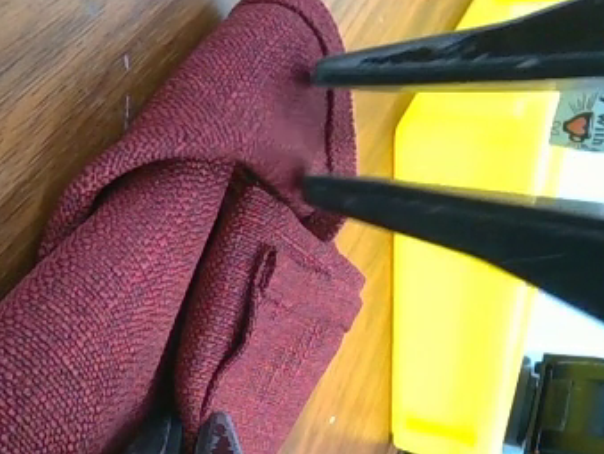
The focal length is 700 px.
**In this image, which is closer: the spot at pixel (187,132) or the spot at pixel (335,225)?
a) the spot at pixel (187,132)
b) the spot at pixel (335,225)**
a) the spot at pixel (187,132)

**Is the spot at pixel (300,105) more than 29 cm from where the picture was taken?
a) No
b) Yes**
a) No

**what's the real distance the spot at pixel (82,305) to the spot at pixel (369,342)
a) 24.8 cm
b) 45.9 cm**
a) 24.8 cm

